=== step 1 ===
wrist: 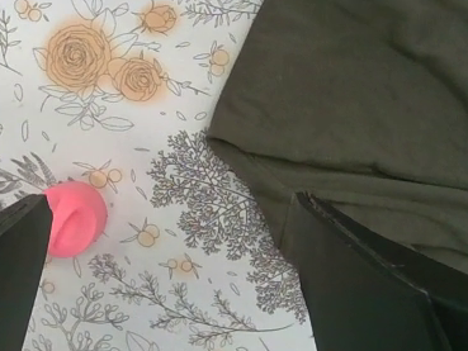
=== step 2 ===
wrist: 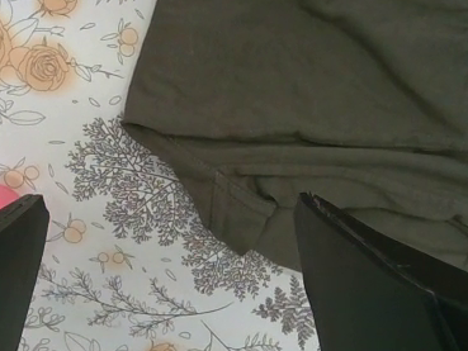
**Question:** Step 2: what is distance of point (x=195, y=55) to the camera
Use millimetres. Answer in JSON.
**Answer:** {"estimate_mm": 267}

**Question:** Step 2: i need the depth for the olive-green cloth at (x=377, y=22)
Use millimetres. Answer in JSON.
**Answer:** {"estimate_mm": 267}

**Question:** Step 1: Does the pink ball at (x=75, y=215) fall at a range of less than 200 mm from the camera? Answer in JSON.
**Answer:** {"estimate": false}

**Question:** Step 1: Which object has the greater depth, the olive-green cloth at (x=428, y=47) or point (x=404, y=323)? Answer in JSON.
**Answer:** {"estimate": "olive-green cloth at (x=428, y=47)"}

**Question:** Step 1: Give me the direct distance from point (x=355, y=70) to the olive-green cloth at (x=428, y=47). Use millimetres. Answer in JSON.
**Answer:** {"estimate_mm": 39}

